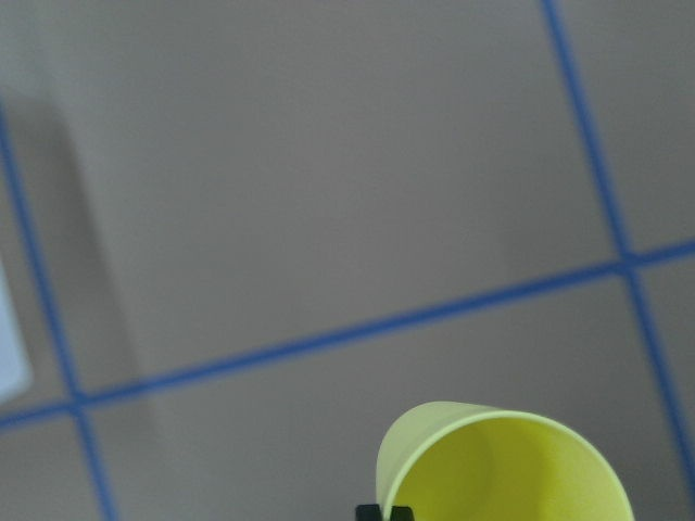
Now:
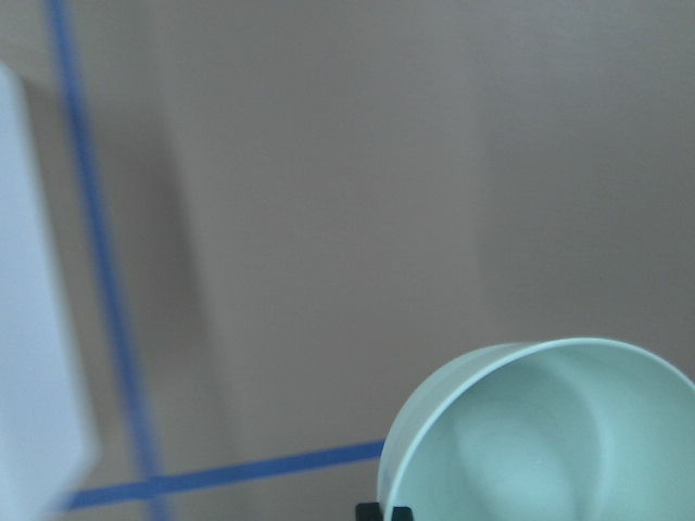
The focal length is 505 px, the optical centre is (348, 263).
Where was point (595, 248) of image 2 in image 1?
[512, 174]
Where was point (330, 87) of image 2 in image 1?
[263, 78]
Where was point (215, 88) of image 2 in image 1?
[174, 96]
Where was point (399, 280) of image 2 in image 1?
[340, 226]
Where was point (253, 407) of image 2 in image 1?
[237, 343]
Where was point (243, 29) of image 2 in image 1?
[189, 46]
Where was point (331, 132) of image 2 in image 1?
[269, 114]
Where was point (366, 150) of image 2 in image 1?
[299, 123]
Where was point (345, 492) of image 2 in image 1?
[320, 404]
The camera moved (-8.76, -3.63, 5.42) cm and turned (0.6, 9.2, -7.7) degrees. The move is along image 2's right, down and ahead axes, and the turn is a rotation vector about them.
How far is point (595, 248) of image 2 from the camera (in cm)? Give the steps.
Same point in image 1: (512, 174)
Lens distortion: small
Without the rotation = (512, 174) rotated by (-0.6, -9.2, 7.7) degrees = (436, 199)
Parallax in x = 436 − 595 = -159 px
Pixels from centre = 436 − 348 = 88 px
Depth = (focal length × move right − pixels from centre × move ahead) / parallax = (505 × (-8.76) − 88 × 5.42) / (-159) = (-4423.8 − 476.96) / (-159) = -4900.76 / (-159) = 30.8 cm
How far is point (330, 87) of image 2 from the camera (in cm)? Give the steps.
Same point in image 1: (263, 78)
Lens distortion: small
Without the rotation = (263, 78) rotated by (-0.6, -9.2, 7.7) degrees = (204, 62)
Parallax in x = 204 − 330 = -126 px
Pixels from centre = 204 − 348 = -144 px
Depth = (focal length × move right − pixels from centre × move ahead) / parallax = (505 × (-8.76) − (-144) × 5.42) / (-126) = (-4423.8 − (-780.48)) / (-126) = -3643.32 / (-126) = 28.9 cm
